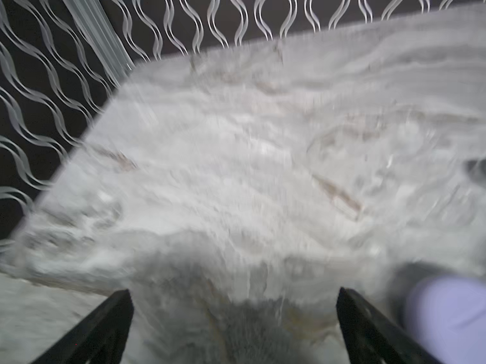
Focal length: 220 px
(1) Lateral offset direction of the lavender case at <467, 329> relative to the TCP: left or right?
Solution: right
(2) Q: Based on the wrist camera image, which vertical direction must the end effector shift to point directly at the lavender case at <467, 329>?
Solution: down
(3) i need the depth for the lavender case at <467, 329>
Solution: 3.8 in
